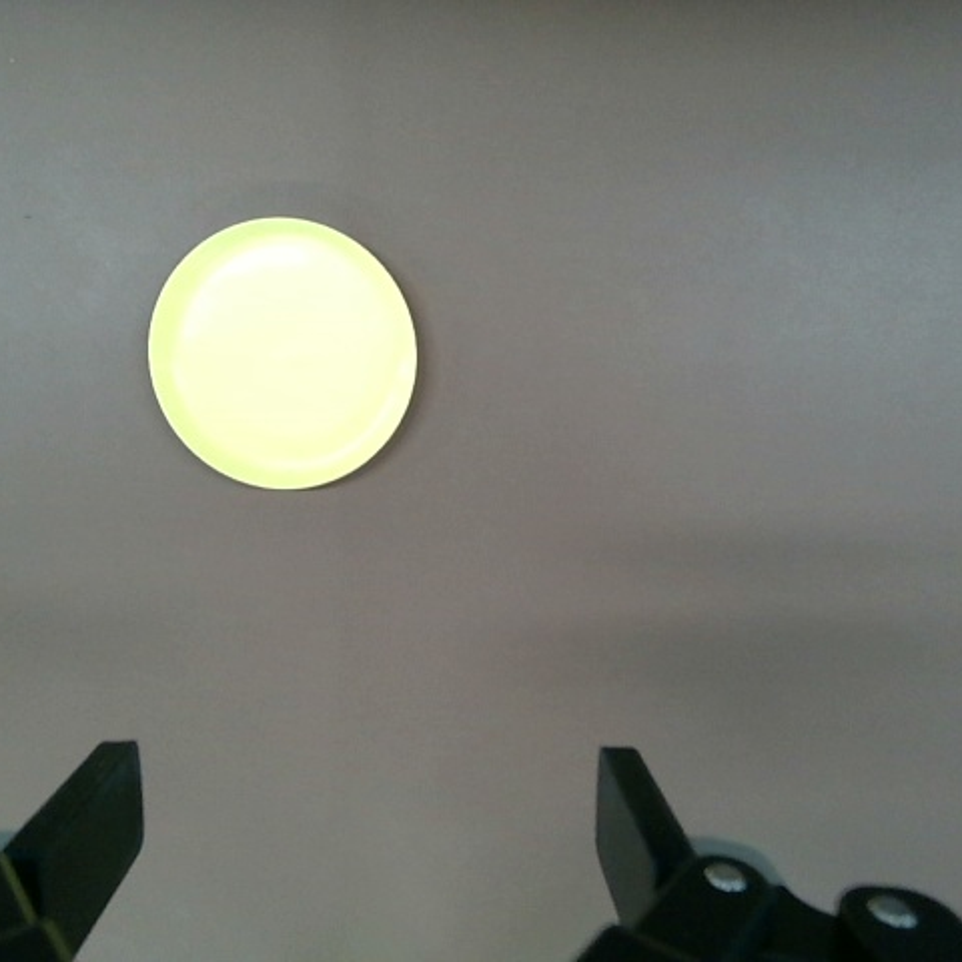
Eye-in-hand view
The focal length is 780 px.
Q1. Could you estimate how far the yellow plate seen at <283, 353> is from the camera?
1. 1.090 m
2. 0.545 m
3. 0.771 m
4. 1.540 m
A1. 2

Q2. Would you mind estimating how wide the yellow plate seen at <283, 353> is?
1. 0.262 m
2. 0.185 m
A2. 2

